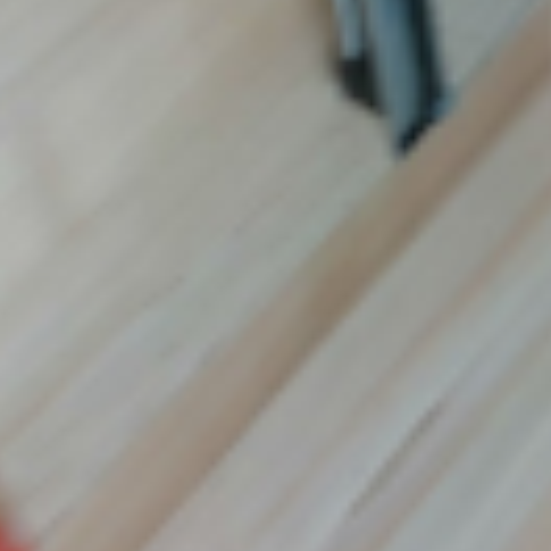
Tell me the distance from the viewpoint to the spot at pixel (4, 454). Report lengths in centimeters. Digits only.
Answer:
37.3
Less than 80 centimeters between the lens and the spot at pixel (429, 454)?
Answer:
yep
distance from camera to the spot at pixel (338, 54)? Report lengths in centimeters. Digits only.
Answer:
40.5
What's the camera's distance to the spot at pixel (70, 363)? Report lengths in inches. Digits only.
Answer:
14.8
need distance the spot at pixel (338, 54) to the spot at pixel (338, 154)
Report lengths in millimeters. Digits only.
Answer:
33
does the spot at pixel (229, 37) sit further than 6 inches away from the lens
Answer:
yep
